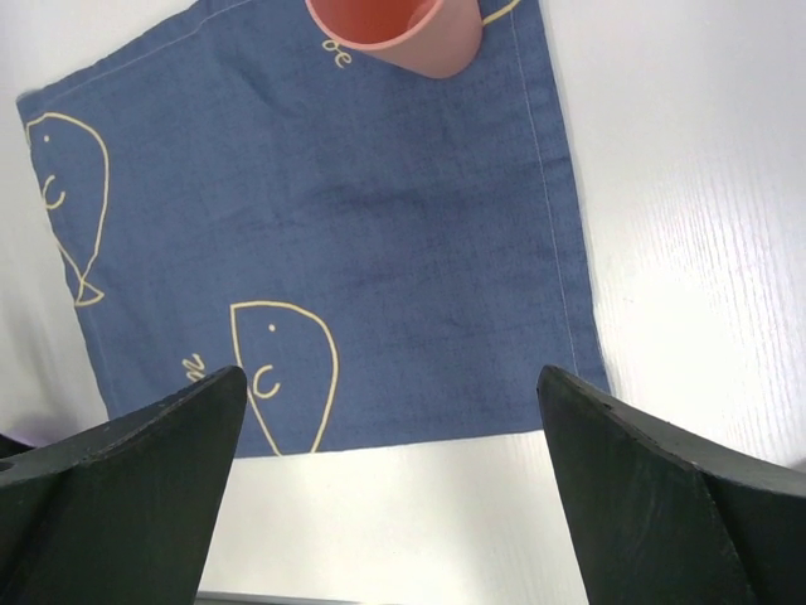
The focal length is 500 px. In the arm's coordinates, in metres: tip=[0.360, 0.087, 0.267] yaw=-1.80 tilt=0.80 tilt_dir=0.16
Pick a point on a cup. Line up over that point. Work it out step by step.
Cup: pixel (430, 38)
Where the gripper would land: (510, 291)
Gap right in the picture ≈ -0.034 m
Gap up in the picture ≈ 0.149 m
Picture right, in the arm's axes = (cos(yaw), sin(yaw)) = (cos(-1.80), sin(-1.80)) = (-0.227, -0.974)
Picture up, in the arm's axes = (-sin(yaw), cos(yaw)) = (0.974, -0.227)
Move = gap right × picture right + gap up × picture up = -0.034 × (-0.227, -0.974) + 0.149 × (0.974, -0.227) = (0.153, -0.001) m
New position = tip + move = (0.360, 0.087) + (0.153, -0.001) = (0.513, 0.086) m
Distance to move = √(0.153² + (-0.001)²) = 0.153 m
Already lined up (within 0.02 m)? 0.153 ≥ 0.02, so no
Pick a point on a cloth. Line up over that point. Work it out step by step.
Cloth: pixel (331, 221)
Where the gripper would land: (510, 291)
Gap right in the picture ≈ -0.152 m
Gap up in the picture ≈ 0.053 m
Picture right, in the arm's axes = (cos(yaw), sin(yaw)) = (cos(-1.80), sin(-1.80)) = (-0.227, -0.974)
Picture up, in the arm's axes = (-sin(yaw), cos(yaw)) = (0.974, -0.227)
Move = gap right × picture right + gap up × picture up = -0.152 × (-0.227, -0.974) + 0.053 × (0.974, -0.227) = (0.086, 0.136) m
New position = tip + move = (0.360, 0.087) + (0.086, 0.136) = (0.446, 0.223) m
Distance to move = √(0.086² + 0.136²) = 0.161 m
Already lined up (within 0.02 m)? 0.161 ≥ 0.02, so no
